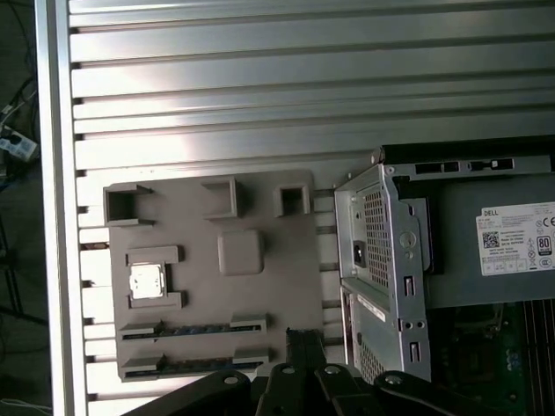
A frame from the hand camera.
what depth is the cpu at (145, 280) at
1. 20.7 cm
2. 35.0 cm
2.
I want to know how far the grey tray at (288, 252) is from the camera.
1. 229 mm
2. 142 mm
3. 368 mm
3.
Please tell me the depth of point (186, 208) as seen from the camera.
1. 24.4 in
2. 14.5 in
2.
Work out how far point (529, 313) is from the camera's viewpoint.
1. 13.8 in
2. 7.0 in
1.
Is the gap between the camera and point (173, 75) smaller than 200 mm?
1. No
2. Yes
1.
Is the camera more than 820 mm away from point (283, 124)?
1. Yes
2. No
2.
